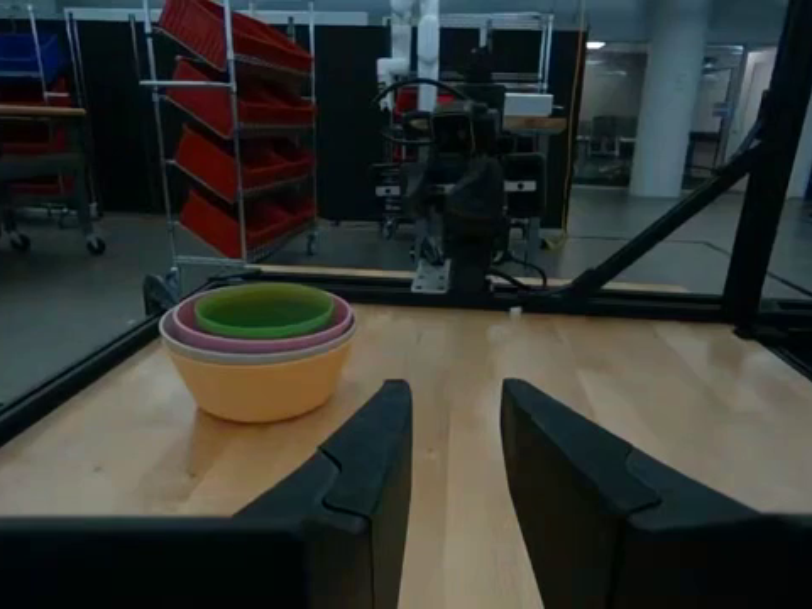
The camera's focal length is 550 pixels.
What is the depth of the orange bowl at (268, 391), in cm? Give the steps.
Actual span ≈ 12.5 cm
Edge pixels: (186, 387), (337, 380)
Apparent span = √((337 - 186)² + (387 - 380)²) = 151 px
Depth = focal length × actual span / apparent span = 550 × 12.5 / 151 = 45.5 cm
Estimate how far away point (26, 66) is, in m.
3.768
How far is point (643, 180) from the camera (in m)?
5.101
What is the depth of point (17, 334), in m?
2.434
